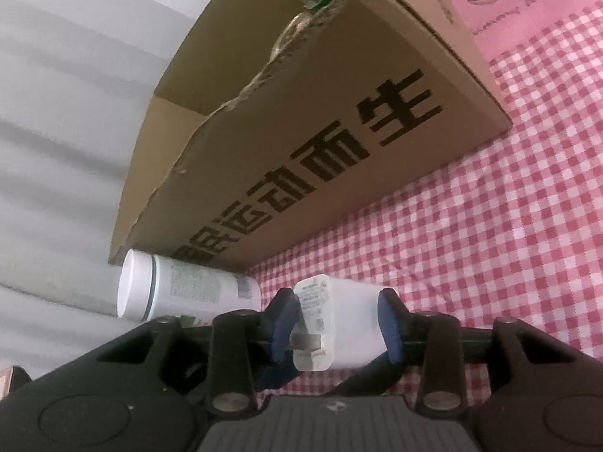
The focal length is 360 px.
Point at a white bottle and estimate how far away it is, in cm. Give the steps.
Location: (338, 334)
Edges: (337, 278), (338, 369)
Apparent size = sqrt((338 - 337)**2 + (369 - 278)**2) = 91 px
Physical size ~ 3.4 cm
Depth = focal length * physical size / apparent size = 360 * 3.4 / 91 = 13.5 cm
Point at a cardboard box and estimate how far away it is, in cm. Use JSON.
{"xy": [252, 153], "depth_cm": 15.3}
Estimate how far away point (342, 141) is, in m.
0.15
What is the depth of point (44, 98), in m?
0.88
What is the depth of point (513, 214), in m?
0.14
